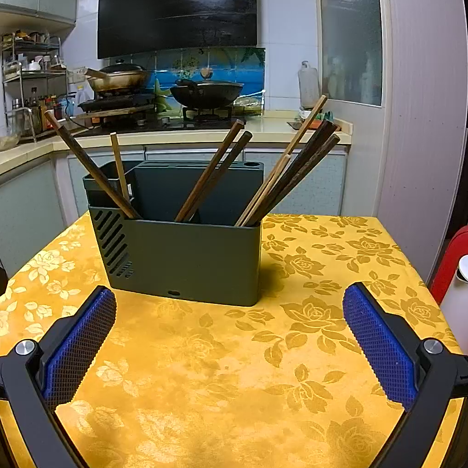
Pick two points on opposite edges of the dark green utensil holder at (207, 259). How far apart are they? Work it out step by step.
Real size ≈ 17.4 cm
Edge pixels: (172, 297), (173, 161)
Size in the image = √((173 - 172)² + (297 - 161)²) = 136 px
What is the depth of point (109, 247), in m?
0.34
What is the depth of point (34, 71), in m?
1.06
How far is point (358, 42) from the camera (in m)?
0.79
